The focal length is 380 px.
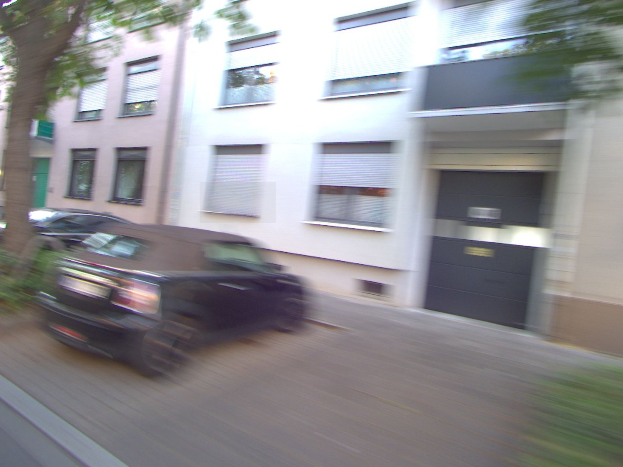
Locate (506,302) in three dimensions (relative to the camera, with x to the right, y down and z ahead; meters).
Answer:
(3.96, 1.35, 7.71)

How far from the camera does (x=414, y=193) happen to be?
8.24 m

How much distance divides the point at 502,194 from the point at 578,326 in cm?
279

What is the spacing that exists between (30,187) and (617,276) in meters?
8.97

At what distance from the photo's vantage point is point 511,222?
25.4ft

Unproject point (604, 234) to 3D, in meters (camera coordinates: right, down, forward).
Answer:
(4.98, 0.02, 6.46)

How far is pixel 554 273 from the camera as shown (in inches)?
267

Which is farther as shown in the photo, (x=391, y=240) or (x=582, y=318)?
(x=391, y=240)

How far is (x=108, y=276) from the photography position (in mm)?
3586

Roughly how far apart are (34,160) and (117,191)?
9994mm

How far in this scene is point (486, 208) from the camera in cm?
806

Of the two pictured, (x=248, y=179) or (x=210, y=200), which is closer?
(x=248, y=179)

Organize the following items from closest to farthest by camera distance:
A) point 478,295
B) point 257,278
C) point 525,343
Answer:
1. point 257,278
2. point 525,343
3. point 478,295

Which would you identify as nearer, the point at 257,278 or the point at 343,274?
the point at 257,278

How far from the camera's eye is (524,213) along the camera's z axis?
7.68 metres

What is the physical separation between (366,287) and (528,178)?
13.2 ft

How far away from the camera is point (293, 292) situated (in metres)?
5.53

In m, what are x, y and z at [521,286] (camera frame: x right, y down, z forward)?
(4.20, 1.02, 7.61)

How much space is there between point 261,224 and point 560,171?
22.5ft

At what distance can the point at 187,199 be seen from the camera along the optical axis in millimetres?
12007

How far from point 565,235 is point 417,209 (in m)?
2.74

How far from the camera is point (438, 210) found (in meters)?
8.56

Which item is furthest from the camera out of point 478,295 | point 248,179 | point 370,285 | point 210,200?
point 210,200
